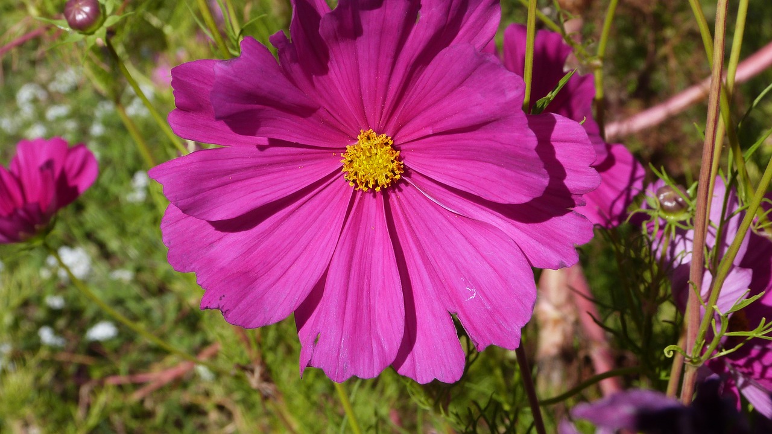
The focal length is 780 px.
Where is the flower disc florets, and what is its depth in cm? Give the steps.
Location: (371, 162)
Endpoints: (353, 186), (389, 137)
Span in pixels = sqrt((389 - 353)^2 + (186 - 137)^2) = 61 px
Real span ≈ 1.4 cm
Depth = focal length * real span / span in pixels = 780 * 1.4 / 61 = 17.9 cm
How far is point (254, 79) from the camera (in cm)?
14.6
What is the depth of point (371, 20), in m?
0.144
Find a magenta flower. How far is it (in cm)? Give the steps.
Location: (578, 110)
Endpoints: (518, 24), (625, 217)
Span in pixels = sqrt((625 - 518)^2 + (217 - 24)^2) = 221 px
Real span ≈ 5.0 cm
Depth = focal length * real span / span in pixels = 780 * 5.0 / 221 = 17.6 cm
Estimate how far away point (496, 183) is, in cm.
15.1
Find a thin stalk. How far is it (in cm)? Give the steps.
Location: (125, 319)
Endpoints: (43, 243), (228, 375)
Span in pixels = sqrt((228 - 43)^2 + (375 - 243)^2) = 227 px
Real span ≈ 6.7 cm
Depth = focal length * real span / span in pixels = 780 * 6.7 / 227 = 23.0 cm
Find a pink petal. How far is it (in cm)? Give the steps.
Location: (543, 210)
Endpoints: (461, 214), (593, 171)
Span in pixels = sqrt((593 - 461)^2 + (214 - 171)^2) = 139 px
Real span ≈ 2.7 cm
Depth = focal length * real span / span in pixels = 780 * 2.7 / 139 = 15.2 cm
